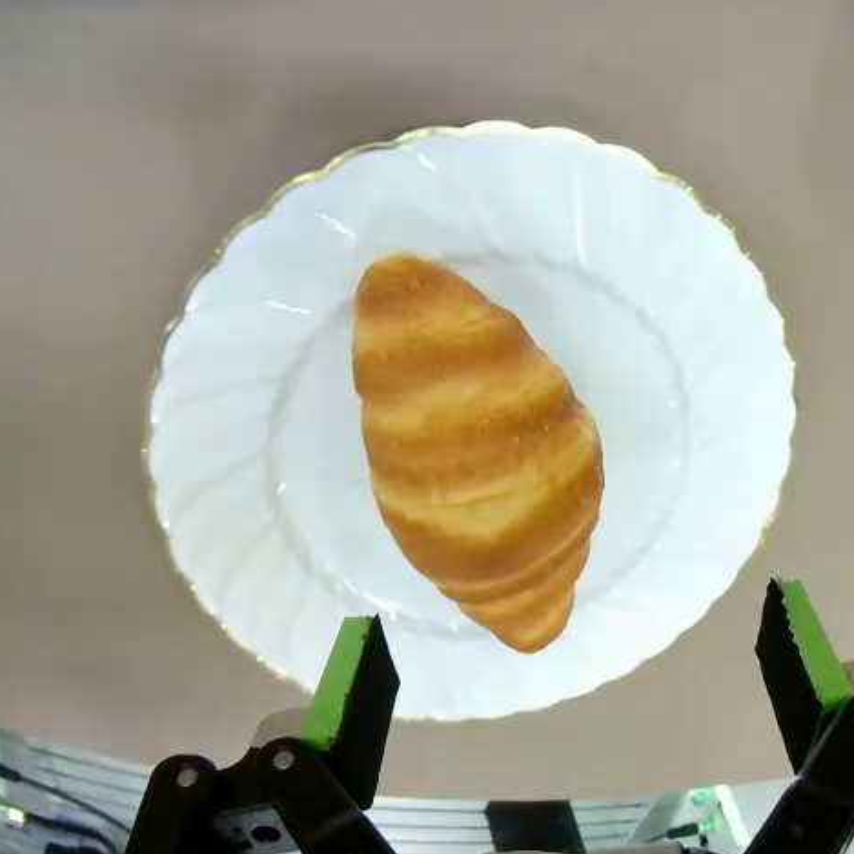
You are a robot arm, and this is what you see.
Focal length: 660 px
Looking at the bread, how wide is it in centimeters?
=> 7 centimeters
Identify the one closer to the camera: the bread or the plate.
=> The bread
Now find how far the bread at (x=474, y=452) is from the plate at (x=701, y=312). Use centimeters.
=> 9 centimeters
